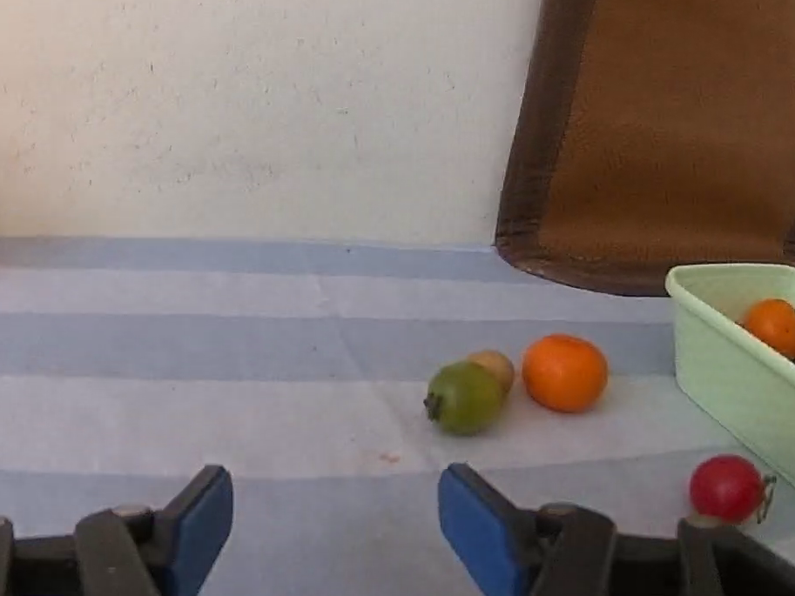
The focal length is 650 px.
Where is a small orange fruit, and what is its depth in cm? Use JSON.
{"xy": [563, 369], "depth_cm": 26.7}
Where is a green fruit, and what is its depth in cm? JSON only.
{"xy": [461, 397], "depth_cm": 24.3}
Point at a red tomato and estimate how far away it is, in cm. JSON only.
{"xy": [728, 491], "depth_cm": 20.5}
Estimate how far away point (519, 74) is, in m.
0.428
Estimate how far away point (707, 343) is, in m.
0.274
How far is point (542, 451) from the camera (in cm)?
25.2
